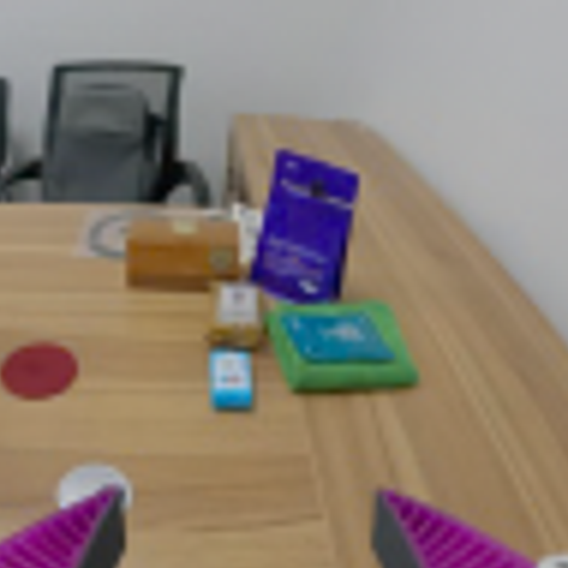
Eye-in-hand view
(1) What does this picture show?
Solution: A gripper with magenta fingers faces a wooden table holding several small boxes and packages, a purple pouch and flat round discs, with an office chair behind it.
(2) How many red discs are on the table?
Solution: There is one red disc on the table.
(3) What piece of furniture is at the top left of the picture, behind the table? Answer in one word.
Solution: Chair
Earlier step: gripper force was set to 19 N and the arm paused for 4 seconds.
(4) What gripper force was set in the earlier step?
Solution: 19 N
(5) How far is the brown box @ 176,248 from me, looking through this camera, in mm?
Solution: 684 mm
